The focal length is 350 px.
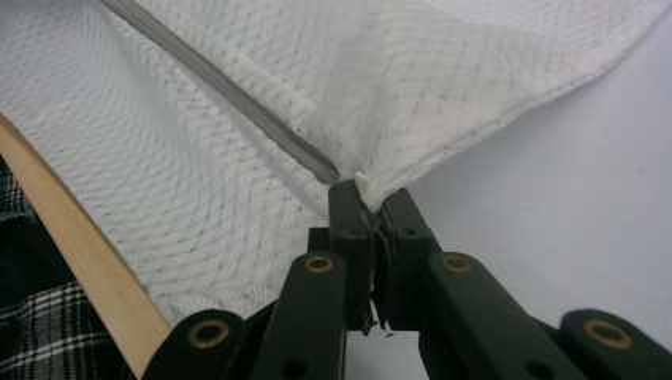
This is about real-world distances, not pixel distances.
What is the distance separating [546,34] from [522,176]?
0.275 ft

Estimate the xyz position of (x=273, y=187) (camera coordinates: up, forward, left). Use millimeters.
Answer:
(1, 143, 26)

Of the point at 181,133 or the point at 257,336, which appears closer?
the point at 257,336

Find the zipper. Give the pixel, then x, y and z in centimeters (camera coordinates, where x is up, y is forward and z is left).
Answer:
[230,91], at (4.8, 16.9, 5.1)

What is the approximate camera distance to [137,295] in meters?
0.16

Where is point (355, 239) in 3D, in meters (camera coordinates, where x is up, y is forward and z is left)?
(-0.011, 0.077, -0.005)

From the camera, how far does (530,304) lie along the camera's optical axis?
0.466 feet

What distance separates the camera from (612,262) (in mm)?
147

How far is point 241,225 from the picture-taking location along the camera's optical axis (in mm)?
140

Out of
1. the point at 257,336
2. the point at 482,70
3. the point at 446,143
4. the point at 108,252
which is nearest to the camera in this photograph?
the point at 257,336

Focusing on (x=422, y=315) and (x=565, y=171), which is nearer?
(x=422, y=315)

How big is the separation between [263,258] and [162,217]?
0.182 ft

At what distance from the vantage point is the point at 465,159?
171 millimetres

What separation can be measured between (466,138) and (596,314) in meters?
0.07

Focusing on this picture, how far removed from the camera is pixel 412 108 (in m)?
0.12

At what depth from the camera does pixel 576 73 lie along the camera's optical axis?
0.17 meters

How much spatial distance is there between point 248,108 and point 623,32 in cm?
20.8

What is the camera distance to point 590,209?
0.16 m
